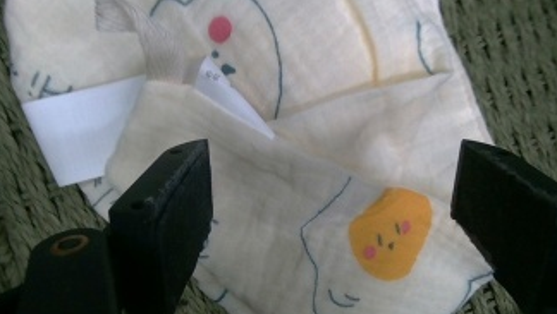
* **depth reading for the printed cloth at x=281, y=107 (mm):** 145
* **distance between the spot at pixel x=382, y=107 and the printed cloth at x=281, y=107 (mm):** 39
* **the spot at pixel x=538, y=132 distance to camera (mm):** 160
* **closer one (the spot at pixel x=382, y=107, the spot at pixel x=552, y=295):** spot at pixel x=552, y=295
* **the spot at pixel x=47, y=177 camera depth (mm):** 154
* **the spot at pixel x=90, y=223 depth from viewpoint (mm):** 156
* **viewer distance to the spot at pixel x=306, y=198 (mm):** 142
